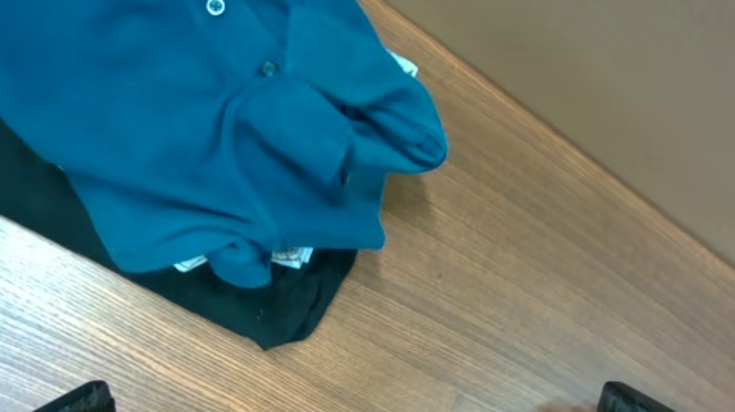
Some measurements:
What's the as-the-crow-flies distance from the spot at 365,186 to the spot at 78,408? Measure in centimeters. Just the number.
26.4
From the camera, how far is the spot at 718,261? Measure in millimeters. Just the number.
562
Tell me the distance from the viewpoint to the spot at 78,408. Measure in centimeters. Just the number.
8.1
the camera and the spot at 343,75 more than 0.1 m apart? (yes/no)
yes
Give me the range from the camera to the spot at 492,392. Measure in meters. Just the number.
0.427
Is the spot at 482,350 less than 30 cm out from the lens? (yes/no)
no
